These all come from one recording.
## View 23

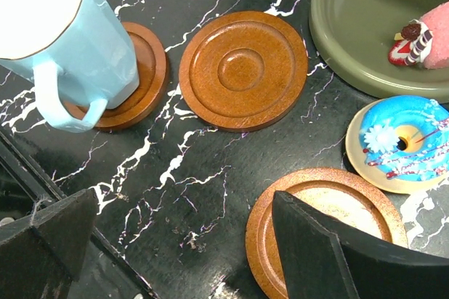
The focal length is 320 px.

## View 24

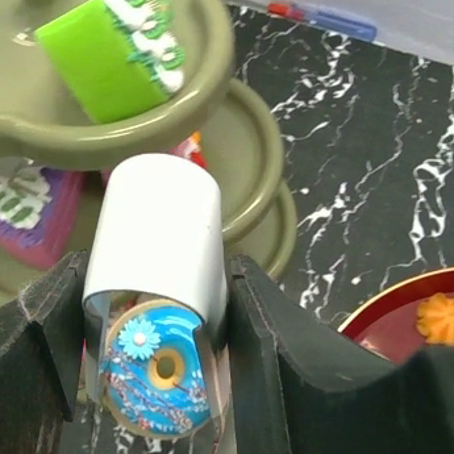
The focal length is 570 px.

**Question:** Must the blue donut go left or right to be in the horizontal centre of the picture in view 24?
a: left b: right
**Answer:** b: right

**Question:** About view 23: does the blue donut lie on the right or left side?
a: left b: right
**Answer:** b: right

